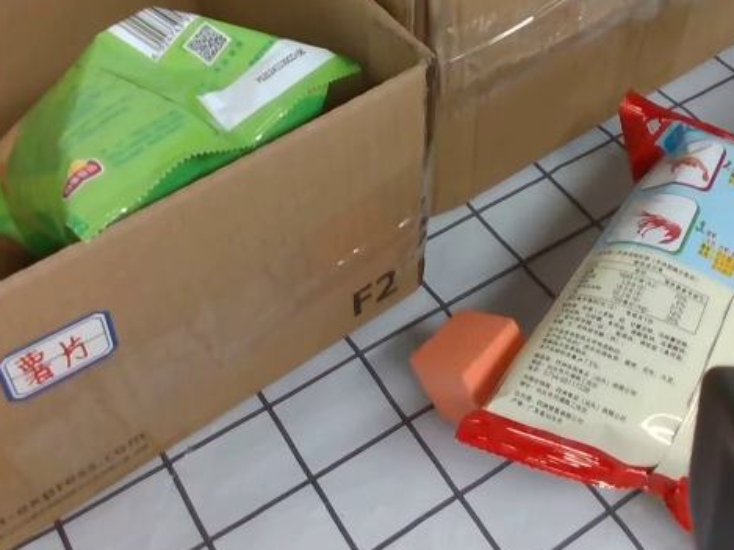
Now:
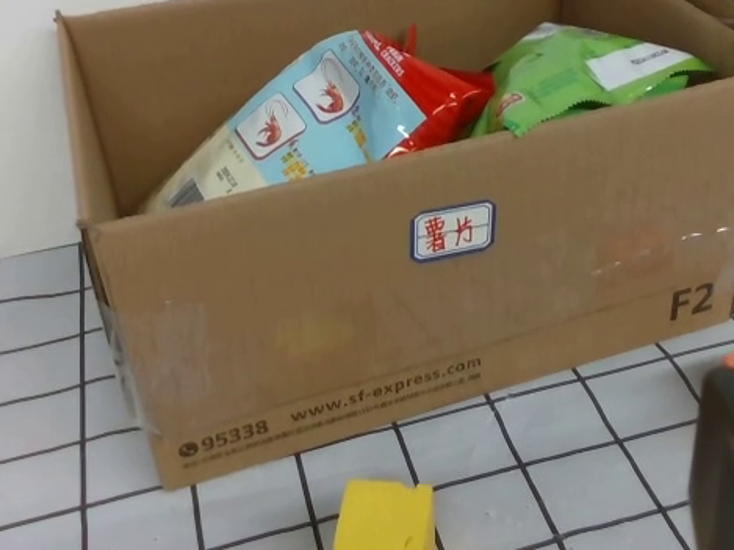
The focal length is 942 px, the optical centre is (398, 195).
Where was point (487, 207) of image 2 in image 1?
[97, 318]
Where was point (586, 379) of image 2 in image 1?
[273, 406]
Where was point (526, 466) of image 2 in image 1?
[213, 540]
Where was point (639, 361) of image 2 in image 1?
[328, 366]
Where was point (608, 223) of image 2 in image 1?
[259, 272]
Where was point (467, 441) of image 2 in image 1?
[143, 524]
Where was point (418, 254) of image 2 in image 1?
[19, 394]
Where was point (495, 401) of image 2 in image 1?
[173, 461]
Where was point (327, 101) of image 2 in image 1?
out of view
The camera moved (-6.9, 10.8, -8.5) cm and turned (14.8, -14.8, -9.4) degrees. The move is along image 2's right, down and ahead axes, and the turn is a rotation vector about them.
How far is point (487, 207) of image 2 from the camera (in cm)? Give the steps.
Same point in image 1: (97, 318)
Lens distortion: small
Without the rotation = (97, 318) rotated by (-14.8, 14.8, 9.4) degrees = (304, 534)
Shift in y = 534 - 207 = 327 px
Pixels from centre = 534 - 195 = 339 px
Depth = (focal length * move down - pixels from centre * move ahead) / shift = (942 * 10.8 - 339 * (-8.5)) / 327 = (10173.6 - (-2881.5)) / 327 = 13055.1 / 327 = 39.9 cm
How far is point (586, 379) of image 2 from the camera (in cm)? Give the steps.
Same point in image 1: (273, 406)
Lens distortion: small
Without the rotation = (273, 406) rotated by (-14.8, 14.8, 9.4) degrees = (460, 676)
Shift in y = 676 - 379 = 297 px
Pixels from centre = 676 - 195 = 481 px
Depth = (focal length * move down - pixels from centre * move ahead) / shift = (942 * 10.8 - 481 * (-8.5)) / 297 = (10173.6 - (-4088.5)) / 297 = 14262.1 / 297 = 48.0 cm
